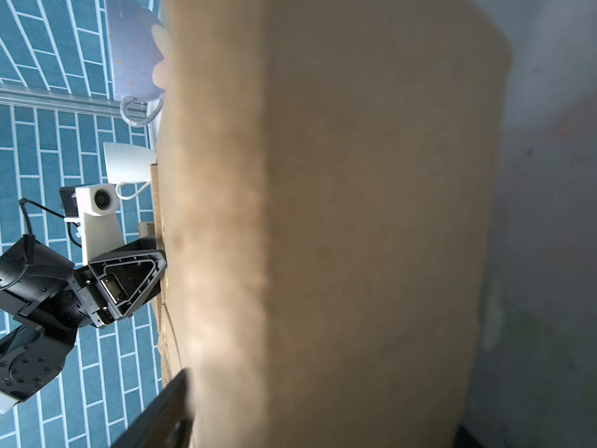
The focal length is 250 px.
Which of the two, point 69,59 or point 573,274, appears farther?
point 69,59

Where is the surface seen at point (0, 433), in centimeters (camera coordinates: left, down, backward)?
(65.9, 43.1, -51.2)

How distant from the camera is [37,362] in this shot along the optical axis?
274mm

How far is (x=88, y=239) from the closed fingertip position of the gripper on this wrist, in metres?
0.285

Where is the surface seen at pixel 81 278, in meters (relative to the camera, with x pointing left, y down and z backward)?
(0.225, 0.053, -0.250)

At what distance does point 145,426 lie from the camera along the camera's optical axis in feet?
0.204

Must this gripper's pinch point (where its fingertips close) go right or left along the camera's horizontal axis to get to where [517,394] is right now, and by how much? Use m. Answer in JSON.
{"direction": "right", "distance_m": 0.062}

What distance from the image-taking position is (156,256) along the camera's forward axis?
25.6 centimetres

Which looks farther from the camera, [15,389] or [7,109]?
[7,109]

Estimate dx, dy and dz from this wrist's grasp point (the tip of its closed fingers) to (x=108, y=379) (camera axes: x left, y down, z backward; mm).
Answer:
(498, 330, -539)

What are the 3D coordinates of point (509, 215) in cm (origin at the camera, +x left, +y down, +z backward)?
(-5.4, -0.2, -6.7)

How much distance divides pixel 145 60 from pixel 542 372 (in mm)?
429

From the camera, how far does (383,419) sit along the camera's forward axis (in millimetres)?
62

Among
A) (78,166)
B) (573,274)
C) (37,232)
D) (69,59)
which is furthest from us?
(78,166)

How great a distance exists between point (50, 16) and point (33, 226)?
1.421ft

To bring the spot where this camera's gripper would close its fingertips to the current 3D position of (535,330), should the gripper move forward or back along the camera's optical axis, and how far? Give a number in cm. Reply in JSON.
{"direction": "back", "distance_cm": 2.8}

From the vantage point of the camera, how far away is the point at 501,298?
0.069 meters

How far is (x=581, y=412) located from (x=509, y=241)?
0.125 ft

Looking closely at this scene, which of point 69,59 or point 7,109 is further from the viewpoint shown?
point 7,109

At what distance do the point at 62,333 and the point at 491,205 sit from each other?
427 millimetres

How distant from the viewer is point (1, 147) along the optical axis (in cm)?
58.4

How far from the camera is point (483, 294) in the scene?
72mm

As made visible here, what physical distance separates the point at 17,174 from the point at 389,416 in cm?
90.0

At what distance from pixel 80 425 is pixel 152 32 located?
2.711ft

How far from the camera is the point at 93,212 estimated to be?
0.868 feet

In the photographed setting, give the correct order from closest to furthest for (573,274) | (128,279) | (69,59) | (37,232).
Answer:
(573,274)
(128,279)
(69,59)
(37,232)

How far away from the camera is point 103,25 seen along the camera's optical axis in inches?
19.35
